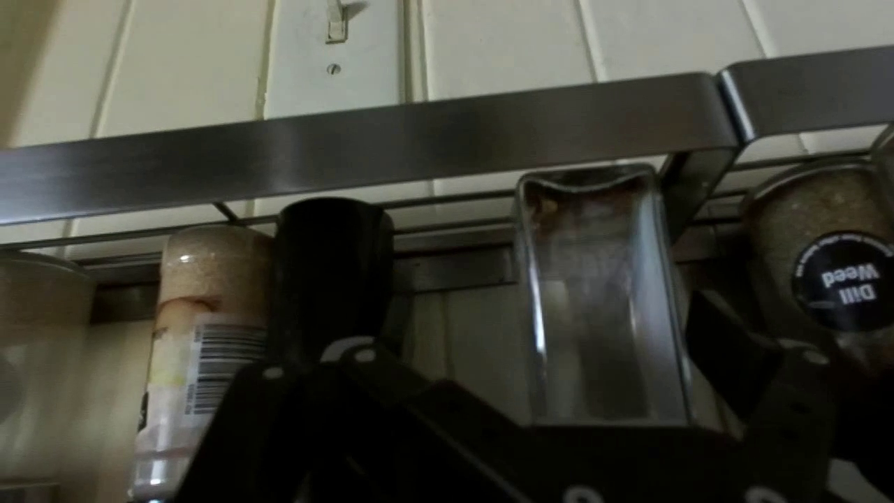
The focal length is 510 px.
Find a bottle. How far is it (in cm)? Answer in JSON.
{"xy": [601, 300], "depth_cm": 15.1}
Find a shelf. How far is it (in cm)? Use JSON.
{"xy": [362, 153], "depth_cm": 14.1}
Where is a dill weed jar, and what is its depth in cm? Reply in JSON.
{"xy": [830, 223], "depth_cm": 16.7}
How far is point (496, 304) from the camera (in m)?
0.213
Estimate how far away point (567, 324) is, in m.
0.149
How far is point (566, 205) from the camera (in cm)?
15.3
